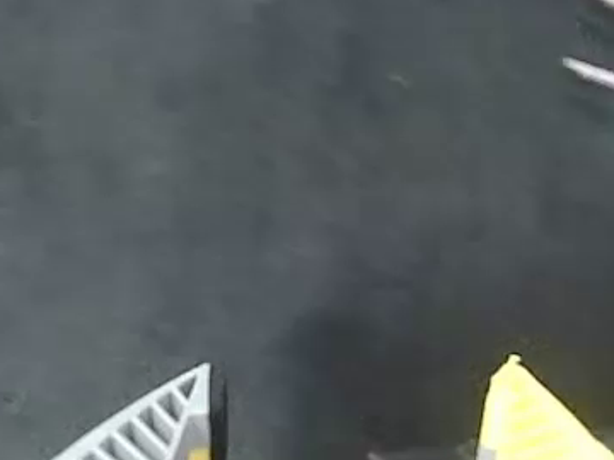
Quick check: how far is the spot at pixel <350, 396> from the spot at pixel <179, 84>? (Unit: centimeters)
around 6.8 cm

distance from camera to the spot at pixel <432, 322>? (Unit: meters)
around 0.144 m

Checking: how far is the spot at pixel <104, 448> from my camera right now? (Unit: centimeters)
around 10.4 cm

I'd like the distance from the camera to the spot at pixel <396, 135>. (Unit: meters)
around 0.146 m

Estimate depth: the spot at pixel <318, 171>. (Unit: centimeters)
around 14.6 cm

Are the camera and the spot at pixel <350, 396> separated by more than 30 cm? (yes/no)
no

